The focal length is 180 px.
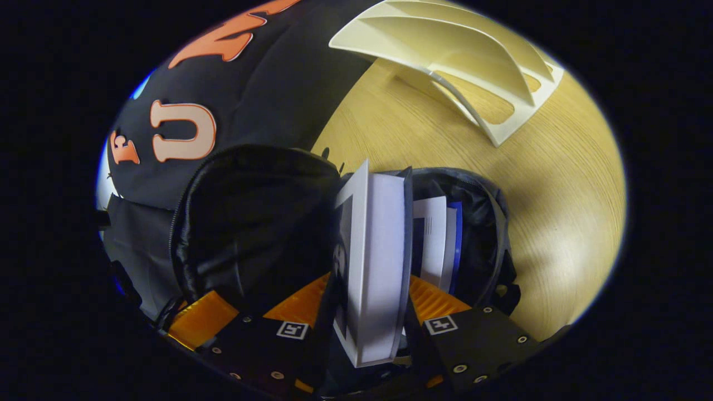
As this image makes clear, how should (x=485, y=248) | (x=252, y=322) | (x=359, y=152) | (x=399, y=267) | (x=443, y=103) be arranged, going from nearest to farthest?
(x=252, y=322) → (x=399, y=267) → (x=485, y=248) → (x=443, y=103) → (x=359, y=152)

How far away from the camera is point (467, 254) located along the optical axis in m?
0.143

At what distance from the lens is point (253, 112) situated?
15.79 inches

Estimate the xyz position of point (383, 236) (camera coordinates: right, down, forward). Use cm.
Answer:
(1.3, 1.8, 9.0)

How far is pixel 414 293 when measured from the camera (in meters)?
0.094

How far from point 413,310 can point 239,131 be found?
0.638 meters

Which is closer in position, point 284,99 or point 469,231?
point 469,231

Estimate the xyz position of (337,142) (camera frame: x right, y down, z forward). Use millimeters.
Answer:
(-55, -189, 454)

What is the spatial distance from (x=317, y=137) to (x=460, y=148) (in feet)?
1.771

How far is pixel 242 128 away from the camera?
1.415 feet

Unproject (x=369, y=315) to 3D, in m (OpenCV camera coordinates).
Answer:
(0.006, 0.068, 0.080)

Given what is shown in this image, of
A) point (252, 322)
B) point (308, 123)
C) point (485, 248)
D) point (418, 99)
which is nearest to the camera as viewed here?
point (252, 322)

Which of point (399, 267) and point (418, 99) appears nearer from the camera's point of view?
point (399, 267)

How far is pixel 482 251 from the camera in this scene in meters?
0.130

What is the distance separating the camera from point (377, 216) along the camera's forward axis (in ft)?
0.300

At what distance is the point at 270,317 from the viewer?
0.213 ft

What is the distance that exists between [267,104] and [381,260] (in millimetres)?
555

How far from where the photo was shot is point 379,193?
0.094 metres

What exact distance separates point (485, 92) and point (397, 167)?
0.626 feet

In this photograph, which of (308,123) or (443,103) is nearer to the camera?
(443,103)

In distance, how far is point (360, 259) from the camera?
0.286 feet

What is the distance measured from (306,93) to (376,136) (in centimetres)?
30.9

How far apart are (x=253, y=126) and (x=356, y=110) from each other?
1.078ft
